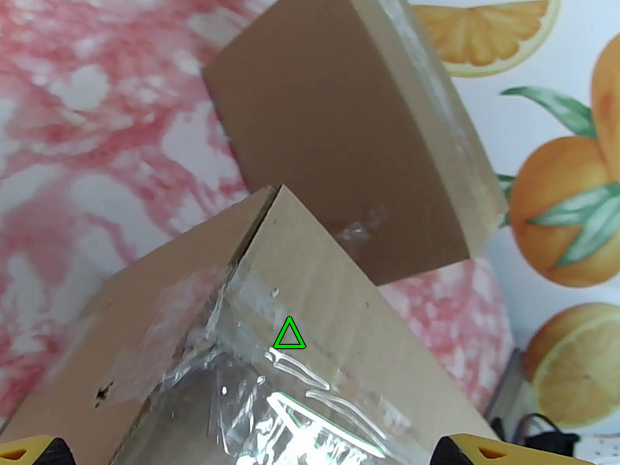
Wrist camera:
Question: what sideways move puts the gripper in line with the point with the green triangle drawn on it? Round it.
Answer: 2 centimetres right

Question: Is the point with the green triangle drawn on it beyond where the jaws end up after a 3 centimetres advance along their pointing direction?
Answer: Yes

